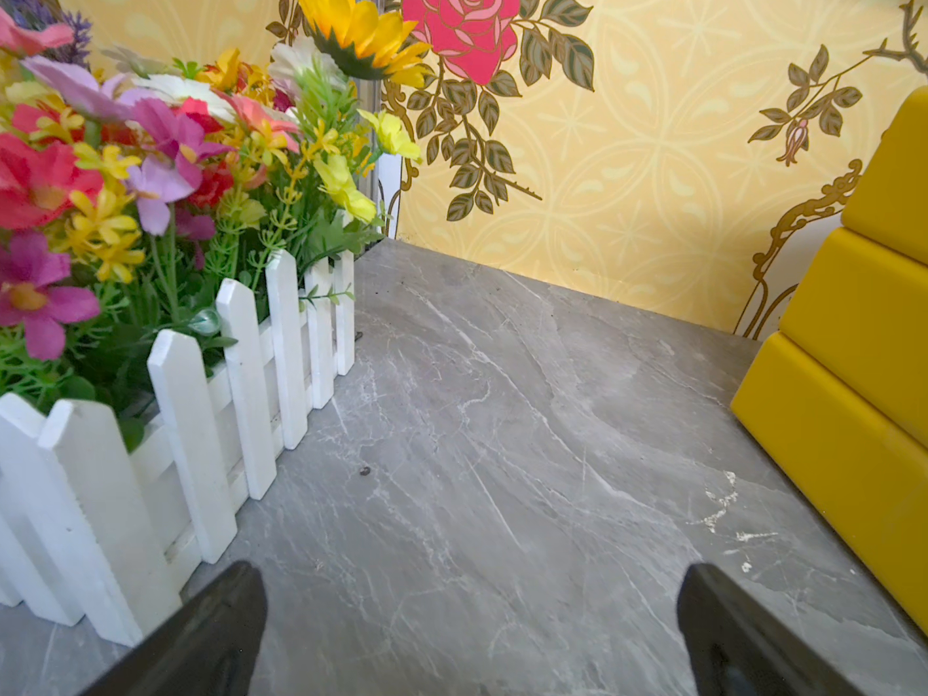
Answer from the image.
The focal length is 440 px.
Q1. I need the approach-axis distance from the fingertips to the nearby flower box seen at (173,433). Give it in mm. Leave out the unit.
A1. 71

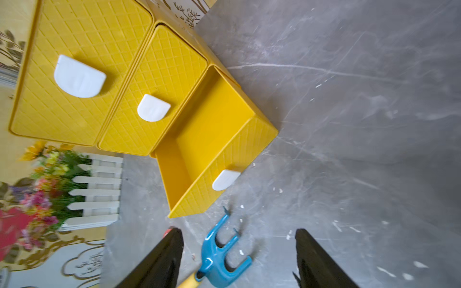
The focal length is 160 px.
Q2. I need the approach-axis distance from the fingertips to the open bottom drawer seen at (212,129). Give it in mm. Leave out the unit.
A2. 223

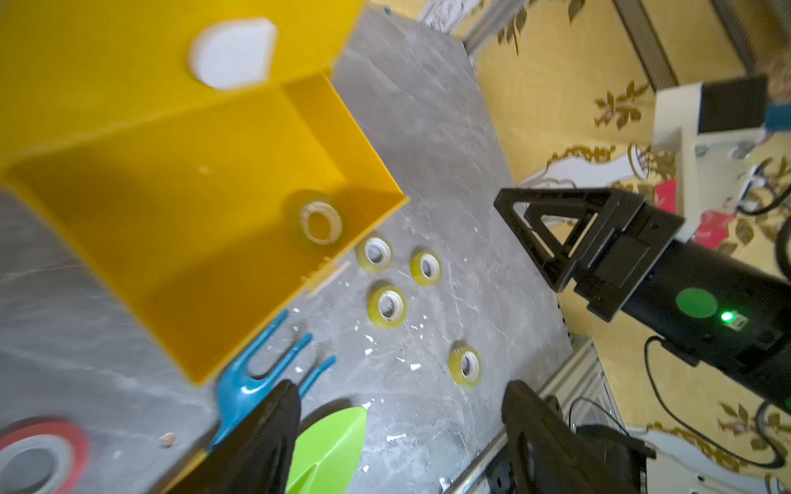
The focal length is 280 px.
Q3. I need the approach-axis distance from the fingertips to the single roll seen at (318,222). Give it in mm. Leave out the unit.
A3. 164

